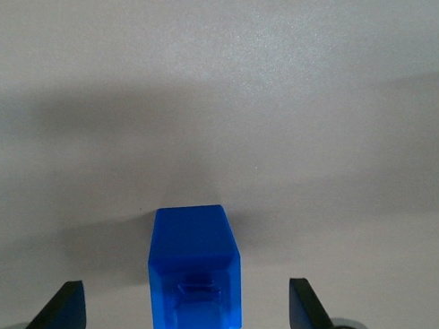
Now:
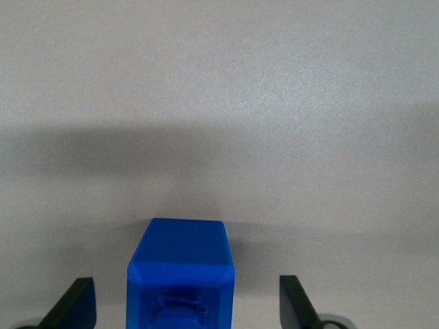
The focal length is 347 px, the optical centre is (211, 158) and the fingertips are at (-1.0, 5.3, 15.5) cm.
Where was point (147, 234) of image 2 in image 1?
[156, 230]
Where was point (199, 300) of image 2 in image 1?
[213, 283]
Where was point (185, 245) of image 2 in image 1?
[192, 234]
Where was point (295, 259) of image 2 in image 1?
[290, 229]
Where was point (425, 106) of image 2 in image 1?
[395, 81]
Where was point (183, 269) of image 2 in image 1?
[195, 259]
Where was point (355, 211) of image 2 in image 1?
[339, 182]
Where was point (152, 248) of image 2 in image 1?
[164, 244]
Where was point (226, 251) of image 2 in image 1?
[230, 237]
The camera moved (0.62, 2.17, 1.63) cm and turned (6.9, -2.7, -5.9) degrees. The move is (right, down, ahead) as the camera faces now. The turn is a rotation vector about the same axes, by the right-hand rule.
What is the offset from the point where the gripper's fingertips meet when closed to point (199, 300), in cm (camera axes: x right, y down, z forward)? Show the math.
Match in image 1: (213, 283)
Lens distortion: small
Corrected for the turn = (213, 283) rotated by (-6.9, 2.7, 5.9) degrees = (214, 333)
Disparity in y = 333 - 300 = 33 px
Pixels from centre = 333 - 158 = 175 px
Depth = (focal length * move down - pixels from centre * move ahead) / disparity = (347 * 2.17 - 175 * 1.63) / 33 = (752.99 - 285.25) / 33 = 467.74 / 33 = 14.2 cm
Right of the camera = (x - centre x) * depth / focal length = (199 - 211) * 14.2 / 347 = -0.5 cm
Down from the camera = (y - centre y) * depth / focal length = (300 - 158) * 14.2 / 347 = 5.8 cm
From the fingertips = (right, down, depth) - fingertips = (-0.5, 5.8, 14.2) - (-1.0, 5.3, 15.5) = (0.5, 0.5, -1.3) cm
Is that point where the fingertips would close? yes
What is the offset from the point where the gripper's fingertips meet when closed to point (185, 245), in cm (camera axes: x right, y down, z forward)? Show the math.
Match in image 1: (192, 234)
Lens distortion: small
Corrected for the turn = (192, 234) rotated by (-6.9, 2.7, 5.9) degrees = (198, 277)
Disparity in y = 277 - 245 = 32 px
Pixels from centre = 277 - 158 = 119 px
Depth = (focal length * move down - pixels from centre * move ahead) / disparity = (347 * 2.17 - 119 * 1.63) / 32 = (752.99 - 193.97) / 32 = 559.02 / 32 = 17.5 cm
Right of the camera = (x - centre x) * depth / focal length = (185 - 211) * 17.5 / 347 = -1.3 cm
Down from the camera = (y - centre y) * depth / focal length = (245 - 158) * 17.5 / 347 = 4.4 cm
From the fingertips = (right, down, depth) - fingertips = (-1.3, 4.4, 17.5) - (-1.0, 5.3, 15.5) = (-0.3, -0.9, 2.0) cm
Is that point where the fingertips would close? no
